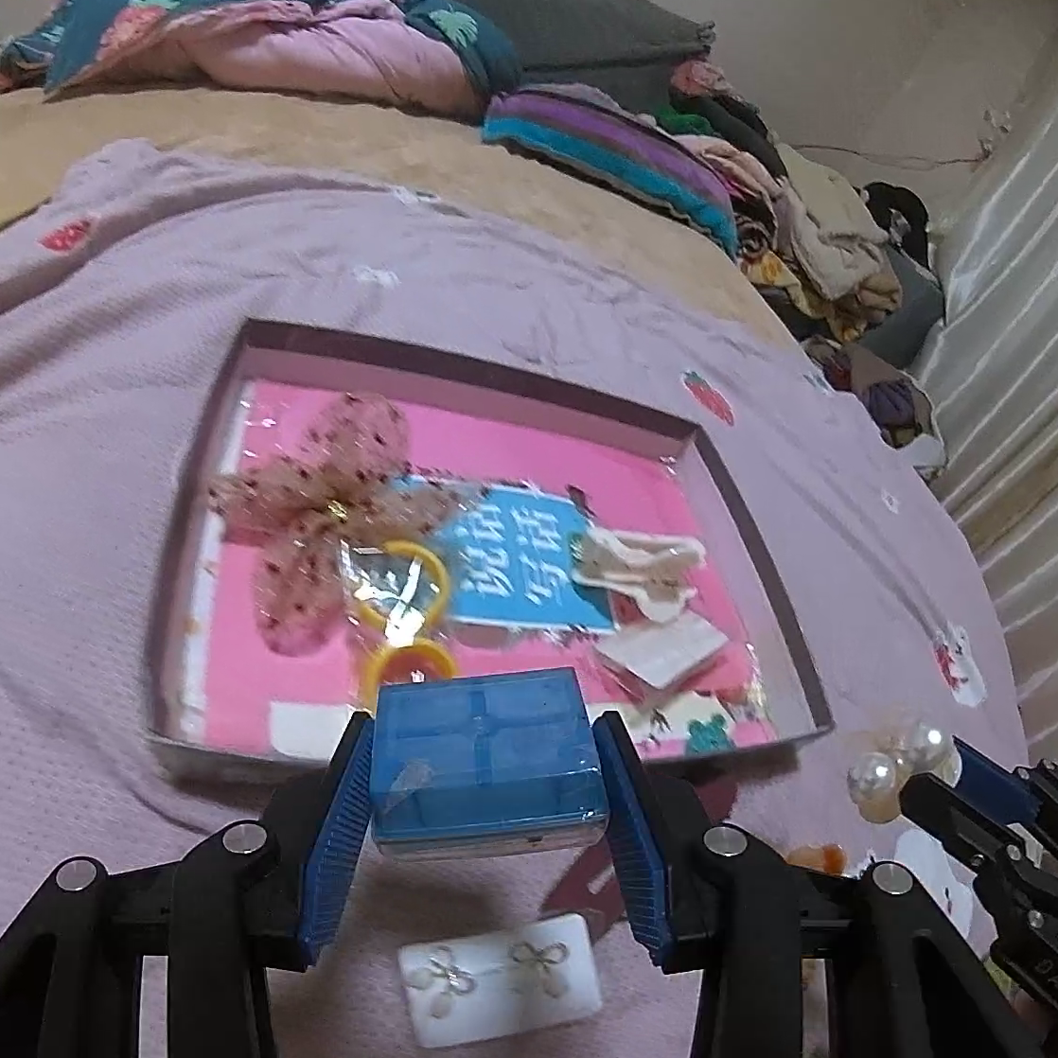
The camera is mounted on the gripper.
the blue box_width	4.0 cm
